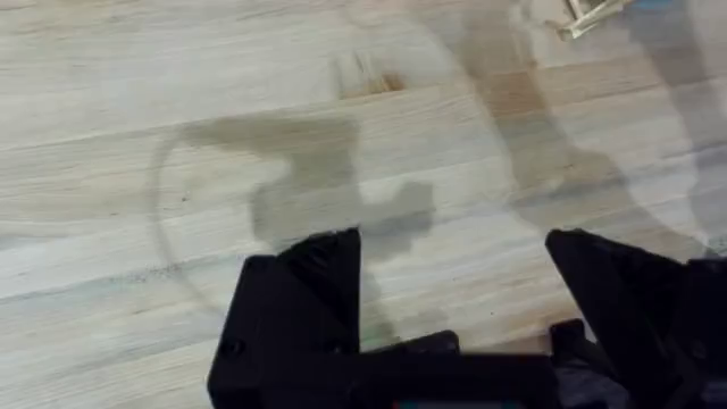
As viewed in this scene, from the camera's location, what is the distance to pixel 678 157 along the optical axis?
53.9 centimetres

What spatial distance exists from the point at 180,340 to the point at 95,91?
0.865ft

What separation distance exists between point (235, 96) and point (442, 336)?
35.8 centimetres

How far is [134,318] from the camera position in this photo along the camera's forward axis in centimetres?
42.9

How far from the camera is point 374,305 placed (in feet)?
1.572

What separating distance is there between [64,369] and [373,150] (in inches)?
15.41

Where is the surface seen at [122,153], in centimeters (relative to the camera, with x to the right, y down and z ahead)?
(-23.5, -5.4, 40.8)

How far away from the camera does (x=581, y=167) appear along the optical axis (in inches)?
20.14

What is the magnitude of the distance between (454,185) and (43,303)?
0.447 metres

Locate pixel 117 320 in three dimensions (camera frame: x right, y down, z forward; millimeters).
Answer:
(-250, 115, 426)

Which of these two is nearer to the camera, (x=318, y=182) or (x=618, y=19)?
(x=318, y=182)

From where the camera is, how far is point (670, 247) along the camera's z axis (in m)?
0.554

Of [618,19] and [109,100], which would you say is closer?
[109,100]

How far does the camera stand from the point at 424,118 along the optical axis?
0.464 meters

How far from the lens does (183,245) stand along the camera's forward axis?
429 millimetres

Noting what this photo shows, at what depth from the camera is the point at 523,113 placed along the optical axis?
48.8 cm

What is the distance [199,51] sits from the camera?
41.1cm

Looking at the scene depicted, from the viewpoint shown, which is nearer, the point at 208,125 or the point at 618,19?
the point at 208,125

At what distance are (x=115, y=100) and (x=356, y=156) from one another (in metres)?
0.244

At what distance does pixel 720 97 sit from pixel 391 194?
0.461 meters

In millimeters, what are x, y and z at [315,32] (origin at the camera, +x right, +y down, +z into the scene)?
(-47, -183, 429)
